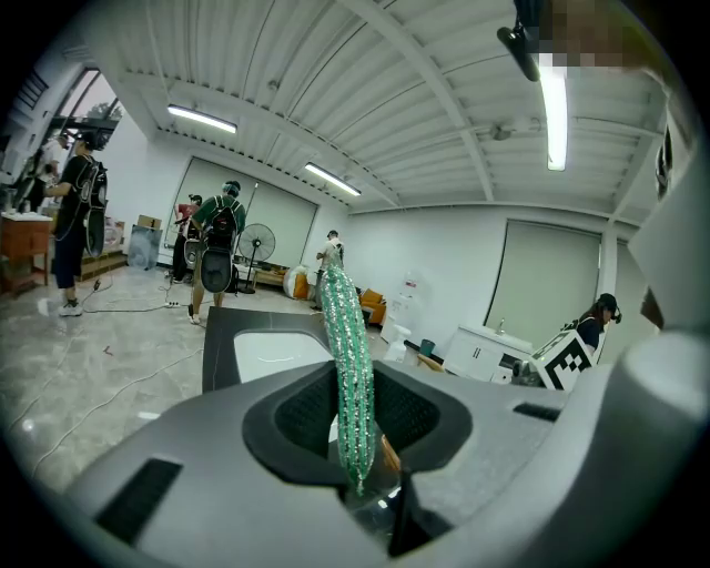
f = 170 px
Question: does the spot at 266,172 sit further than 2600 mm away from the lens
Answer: yes

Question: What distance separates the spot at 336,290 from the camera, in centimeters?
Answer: Depth: 10.2 cm.

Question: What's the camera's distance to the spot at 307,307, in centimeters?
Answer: The camera is 340.2 cm from the spot at 307,307.

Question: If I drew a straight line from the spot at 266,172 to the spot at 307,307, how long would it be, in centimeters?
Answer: I'd say 333.5 cm.

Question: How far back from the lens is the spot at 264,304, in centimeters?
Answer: I'd estimate 281.4 cm.

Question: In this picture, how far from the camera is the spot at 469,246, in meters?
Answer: Its depth is about 2.457 m.

